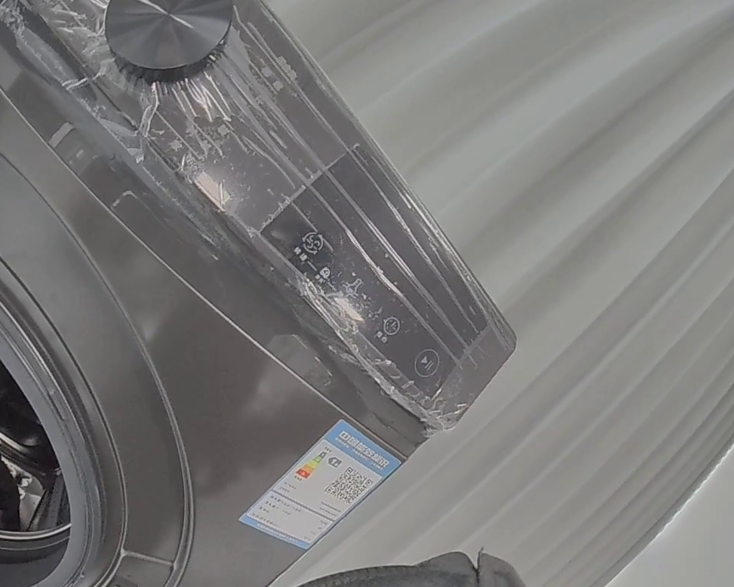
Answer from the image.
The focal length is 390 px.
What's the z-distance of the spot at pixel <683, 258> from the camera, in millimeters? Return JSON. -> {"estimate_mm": 871}
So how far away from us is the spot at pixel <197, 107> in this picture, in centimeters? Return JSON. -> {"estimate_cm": 18.3}
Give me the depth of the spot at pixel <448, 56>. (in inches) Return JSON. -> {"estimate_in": 24.2}
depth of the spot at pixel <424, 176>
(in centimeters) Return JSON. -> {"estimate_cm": 68.2}
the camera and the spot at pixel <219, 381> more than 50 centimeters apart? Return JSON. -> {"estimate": false}
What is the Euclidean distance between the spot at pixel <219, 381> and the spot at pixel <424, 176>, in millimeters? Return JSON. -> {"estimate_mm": 554}
